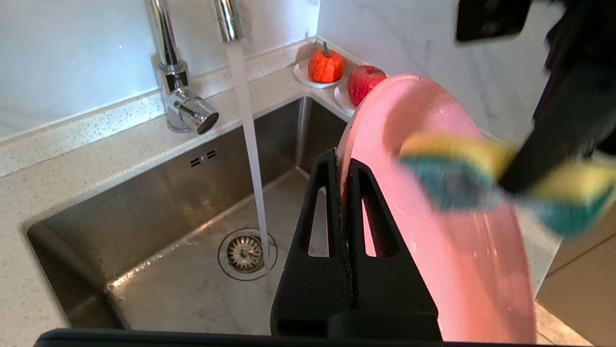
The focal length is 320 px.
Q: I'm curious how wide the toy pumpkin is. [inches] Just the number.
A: 3.0
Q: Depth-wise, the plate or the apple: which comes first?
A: plate
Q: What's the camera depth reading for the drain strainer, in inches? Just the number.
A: 26.3
